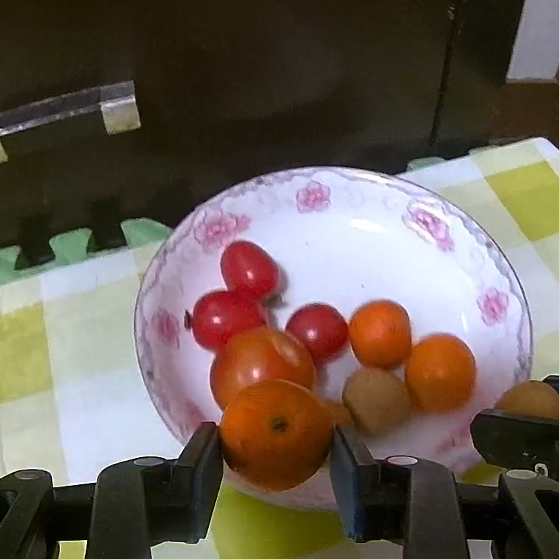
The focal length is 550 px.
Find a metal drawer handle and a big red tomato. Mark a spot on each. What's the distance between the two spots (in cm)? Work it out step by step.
Metal drawer handle: at (40, 125), depth ≈ 24.2 cm
Big red tomato: at (264, 353), depth ≈ 22.0 cm
Offset in the image plane ≈ 15.6 cm
Depth offset = 24.2 - 22.0 = 2.2 cm
Total distance = sqrt(offset in the image plane^2 + depth offset^2) = sqrt(15.6^2 + 2.2^2) = 15.8 cm
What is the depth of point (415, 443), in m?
0.230
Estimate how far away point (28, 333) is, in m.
0.278
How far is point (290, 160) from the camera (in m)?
0.329
